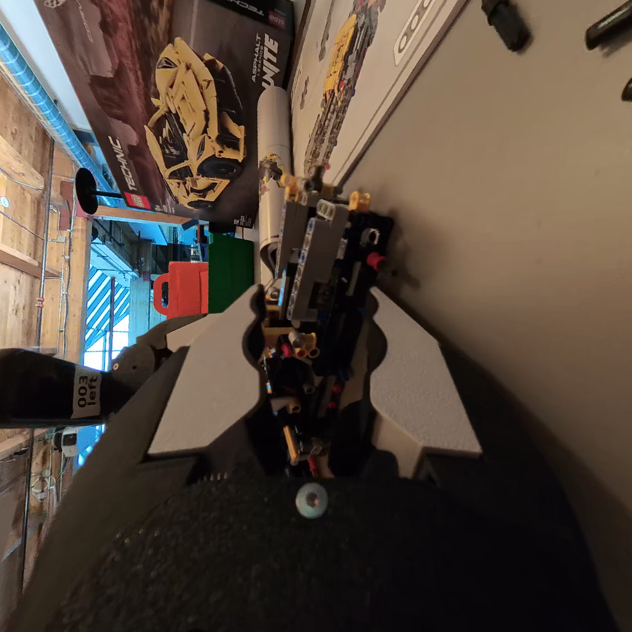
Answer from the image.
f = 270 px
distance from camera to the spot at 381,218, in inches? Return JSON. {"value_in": 5}
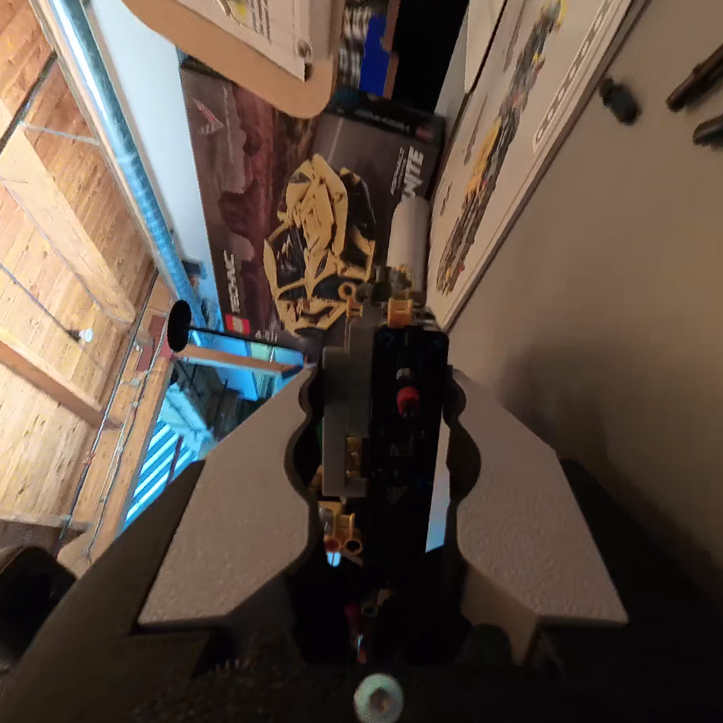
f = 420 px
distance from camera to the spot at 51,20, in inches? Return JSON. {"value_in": 119}
